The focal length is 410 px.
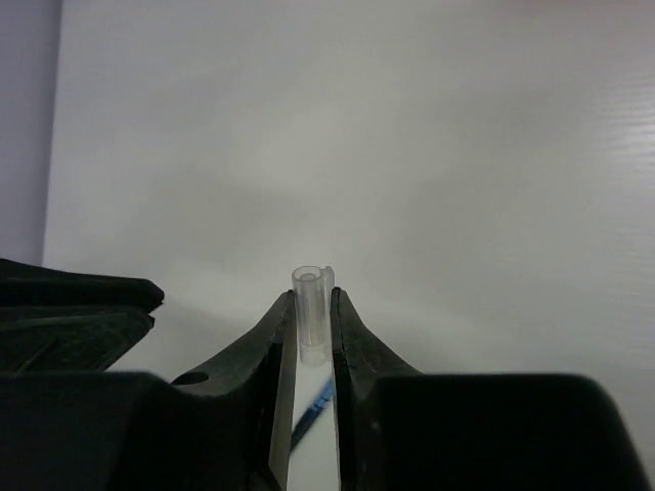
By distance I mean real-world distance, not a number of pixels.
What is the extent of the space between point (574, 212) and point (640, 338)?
0.197ft

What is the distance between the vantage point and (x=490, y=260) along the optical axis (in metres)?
0.21

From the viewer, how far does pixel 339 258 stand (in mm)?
267

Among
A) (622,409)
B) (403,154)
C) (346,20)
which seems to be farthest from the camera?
(346,20)

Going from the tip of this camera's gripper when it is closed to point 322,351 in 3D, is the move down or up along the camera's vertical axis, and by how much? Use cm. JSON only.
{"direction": "down", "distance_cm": 1.8}

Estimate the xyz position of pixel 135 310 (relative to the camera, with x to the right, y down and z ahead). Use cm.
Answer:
(-8.3, 2.7, 17.2)

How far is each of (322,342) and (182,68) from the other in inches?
13.82

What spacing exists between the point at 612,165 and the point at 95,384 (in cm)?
21.1

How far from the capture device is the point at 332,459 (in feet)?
0.86

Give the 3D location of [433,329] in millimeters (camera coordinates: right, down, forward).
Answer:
(58, 46, 226)

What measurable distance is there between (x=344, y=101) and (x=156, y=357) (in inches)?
11.96

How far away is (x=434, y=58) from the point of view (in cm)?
23.2

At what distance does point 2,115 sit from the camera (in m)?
0.57

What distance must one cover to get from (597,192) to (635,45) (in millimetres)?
65

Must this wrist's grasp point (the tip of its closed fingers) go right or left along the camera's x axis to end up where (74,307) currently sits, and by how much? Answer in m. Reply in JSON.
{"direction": "left", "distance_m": 0.101}

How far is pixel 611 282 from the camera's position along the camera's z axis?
17.7 centimetres

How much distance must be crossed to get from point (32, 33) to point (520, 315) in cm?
74.7

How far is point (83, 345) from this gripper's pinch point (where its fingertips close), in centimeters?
10.1

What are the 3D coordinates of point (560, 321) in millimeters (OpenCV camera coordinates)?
(108, 34, 188)

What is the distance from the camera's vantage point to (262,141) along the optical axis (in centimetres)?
31.7

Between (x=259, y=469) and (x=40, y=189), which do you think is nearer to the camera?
(x=259, y=469)

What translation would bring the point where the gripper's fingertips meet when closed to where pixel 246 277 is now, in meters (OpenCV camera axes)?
(-0.061, 0.004, 0.173)

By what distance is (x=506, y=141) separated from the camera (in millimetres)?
206

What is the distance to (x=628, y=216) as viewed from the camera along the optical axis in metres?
0.17

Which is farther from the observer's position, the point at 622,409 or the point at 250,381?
the point at 622,409

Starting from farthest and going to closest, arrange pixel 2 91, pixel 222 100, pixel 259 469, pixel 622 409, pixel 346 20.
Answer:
pixel 2 91, pixel 222 100, pixel 346 20, pixel 622 409, pixel 259 469

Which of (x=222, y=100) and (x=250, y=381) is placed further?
(x=222, y=100)
